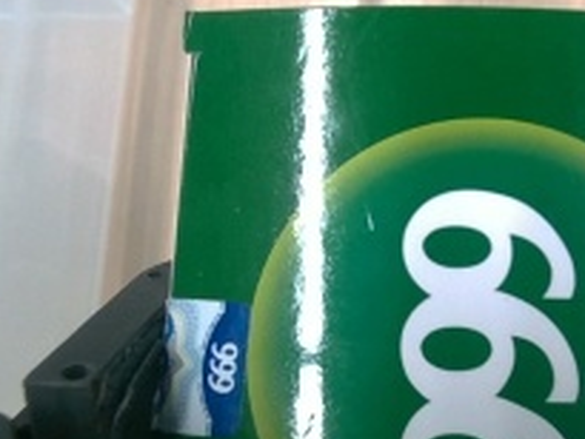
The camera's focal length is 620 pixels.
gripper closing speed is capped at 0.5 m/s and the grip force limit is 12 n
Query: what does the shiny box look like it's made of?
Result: it looks like glossy printed cardboard.
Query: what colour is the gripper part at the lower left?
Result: it's black.
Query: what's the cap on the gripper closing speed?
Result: 0.5 m/s
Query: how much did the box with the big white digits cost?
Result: can't tell from the photo
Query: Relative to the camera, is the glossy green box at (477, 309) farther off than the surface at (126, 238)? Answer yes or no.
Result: No
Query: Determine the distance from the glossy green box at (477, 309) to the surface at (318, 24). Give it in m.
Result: 0.040 m
